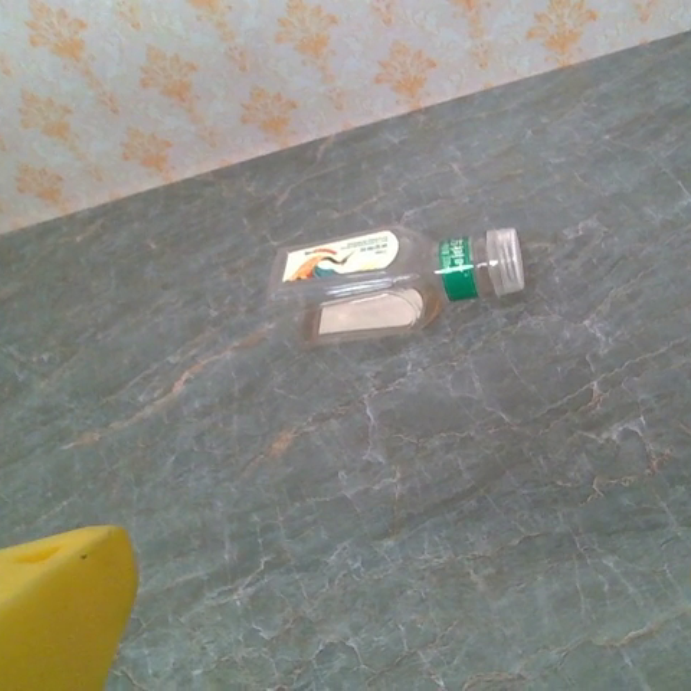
> which is bigger, the white label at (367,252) or the larger white-capped bottle, in real life?
larger white-capped bottle
> the move from the larger white-capped bottle at (383,281) to the white label at (367,252) in camera left/right, up/down, forward/back? Report lengths in m. Count right and up and forward as positive.
(-0.010, +0.019, +0.008)
